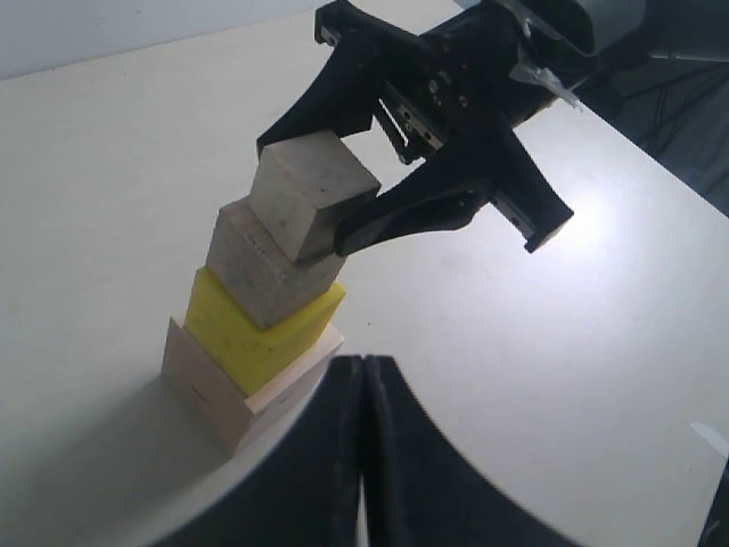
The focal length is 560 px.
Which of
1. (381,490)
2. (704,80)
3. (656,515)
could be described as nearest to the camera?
(381,490)

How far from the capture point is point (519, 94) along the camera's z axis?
0.850ft

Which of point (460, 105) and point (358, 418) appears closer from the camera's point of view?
point (358, 418)

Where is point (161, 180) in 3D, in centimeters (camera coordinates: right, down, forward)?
(-18.0, -6.1, 50.4)

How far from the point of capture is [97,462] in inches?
13.90

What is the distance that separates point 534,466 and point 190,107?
0.462 metres

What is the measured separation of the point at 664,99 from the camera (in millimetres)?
2124

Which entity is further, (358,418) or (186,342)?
(186,342)

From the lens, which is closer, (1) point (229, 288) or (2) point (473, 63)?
(2) point (473, 63)

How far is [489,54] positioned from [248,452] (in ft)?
0.972

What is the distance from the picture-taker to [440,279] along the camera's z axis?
54.3 cm

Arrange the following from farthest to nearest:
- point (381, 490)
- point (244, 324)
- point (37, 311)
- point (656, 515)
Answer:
point (656, 515)
point (37, 311)
point (244, 324)
point (381, 490)

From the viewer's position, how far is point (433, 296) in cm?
52.7

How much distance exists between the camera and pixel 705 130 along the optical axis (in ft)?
6.280

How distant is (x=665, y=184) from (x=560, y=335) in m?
0.382

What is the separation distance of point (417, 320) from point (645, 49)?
0.301 meters

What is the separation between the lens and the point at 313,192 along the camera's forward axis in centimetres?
23.5

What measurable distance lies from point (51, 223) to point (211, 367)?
20.7 centimetres

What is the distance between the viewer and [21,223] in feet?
1.422

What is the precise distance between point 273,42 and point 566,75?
0.514 meters

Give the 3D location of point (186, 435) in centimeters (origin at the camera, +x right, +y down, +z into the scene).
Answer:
(-11.8, 12.6, 38.0)

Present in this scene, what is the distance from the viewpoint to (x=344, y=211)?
0.249 m

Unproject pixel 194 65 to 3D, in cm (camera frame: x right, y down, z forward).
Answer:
(-18.3, -19.9, 61.5)
